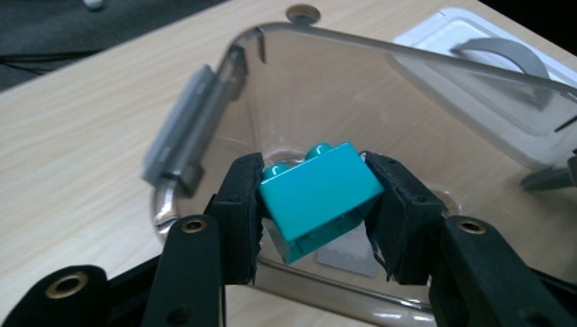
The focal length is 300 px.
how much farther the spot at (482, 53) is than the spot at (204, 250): 30 cm.
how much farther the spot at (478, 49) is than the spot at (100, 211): 9 cm.
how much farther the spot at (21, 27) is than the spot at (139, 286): 120 cm.
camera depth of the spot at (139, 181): 28 cm.
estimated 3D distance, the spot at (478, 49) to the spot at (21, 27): 171 cm.
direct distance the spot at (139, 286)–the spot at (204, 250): 2 cm.
